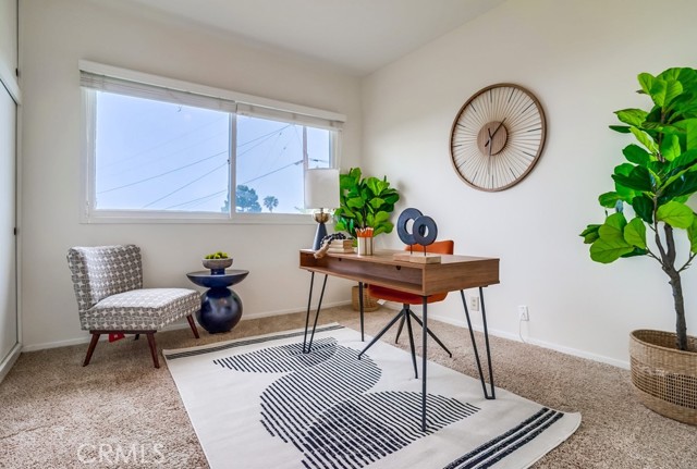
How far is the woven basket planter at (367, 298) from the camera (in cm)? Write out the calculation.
Endpoints: (351, 304), (380, 305)
Physical size ≈ 32.7 cm
Apparent size = √((380 − 351)² + (305 − 304)²) = 29 px
Focal length ≈ 340 px
Depth = focal length × physical size / apparent size = 340 × 32.7 / 29 = 383.4 cm
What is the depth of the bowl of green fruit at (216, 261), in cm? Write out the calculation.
Endpoints: (202, 261), (232, 261)
Physical size ≈ 25.6 cm
Apparent size = 232 − 202 = 30 px
Depth = focal length × physical size / apparent size = 340 × 25.6 / 30 = 290.1 cm
